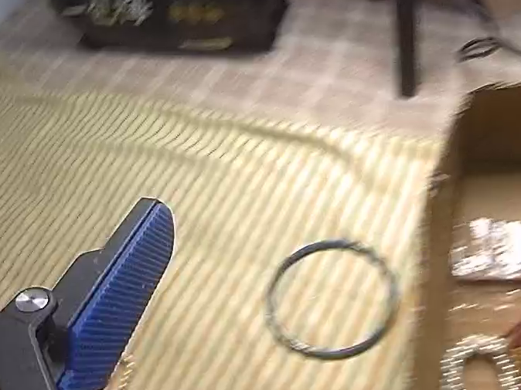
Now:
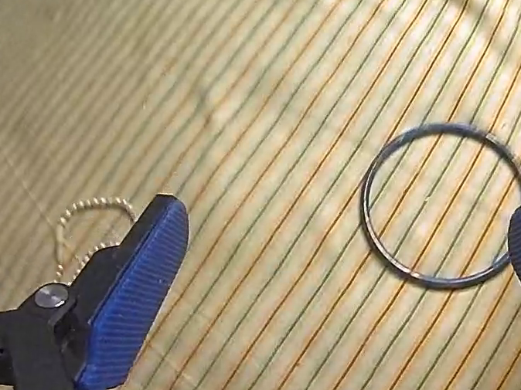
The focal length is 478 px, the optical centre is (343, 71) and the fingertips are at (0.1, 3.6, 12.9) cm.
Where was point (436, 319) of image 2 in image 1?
[332, 381]
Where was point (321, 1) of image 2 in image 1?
[231, 166]
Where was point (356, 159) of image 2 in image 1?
[262, 275]
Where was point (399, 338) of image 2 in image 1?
out of view
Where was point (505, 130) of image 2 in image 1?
[373, 239]
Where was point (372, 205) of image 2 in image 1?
[276, 305]
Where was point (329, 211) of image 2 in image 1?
[245, 312]
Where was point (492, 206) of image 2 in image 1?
[365, 296]
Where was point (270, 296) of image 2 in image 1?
[209, 376]
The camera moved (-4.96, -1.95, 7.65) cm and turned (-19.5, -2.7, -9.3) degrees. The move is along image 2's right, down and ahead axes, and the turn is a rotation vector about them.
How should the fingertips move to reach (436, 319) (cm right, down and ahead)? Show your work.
In image 1: (332, 381)
Lens distortion: too large to triangulate
Depth by eye ≈ 16.3 cm
Right of the camera ≈ 3.6 cm
Down from the camera ≈ 9.5 cm
From the fingertips = (right, down, depth) − fingertips = (3.6, 9.5, 16.3) − (0.1, 3.6, 12.9) = (3.5, 5.9, 3.4) cm
Is that point where the fingertips would close? no
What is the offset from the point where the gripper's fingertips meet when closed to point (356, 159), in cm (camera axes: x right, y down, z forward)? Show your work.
In image 1: (262, 275)
Lens distortion: too large to triangulate
Depth by eye ≈ 19.9 cm
Right of the camera = (x − centre x) × depth / focal length = (356 − 343) × 19.9 / 478 = 0.5 cm
Down from the camera = (y − centre y) × depth / focal length = (159 − 71) × 19.9 / 478 = 3.7 cm
From the fingertips = (right, down, depth) − fingertips = (0.5, 3.7, 19.9) − (0.1, 3.6, 12.9) = (0.4, 0.1, 7.0) cm
Is that point where the fingertips would close? no
